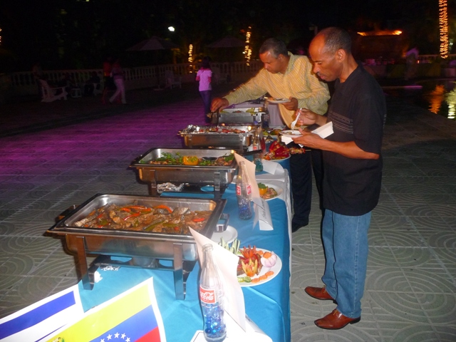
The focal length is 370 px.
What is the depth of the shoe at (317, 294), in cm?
240.9
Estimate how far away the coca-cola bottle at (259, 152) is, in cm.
256.5
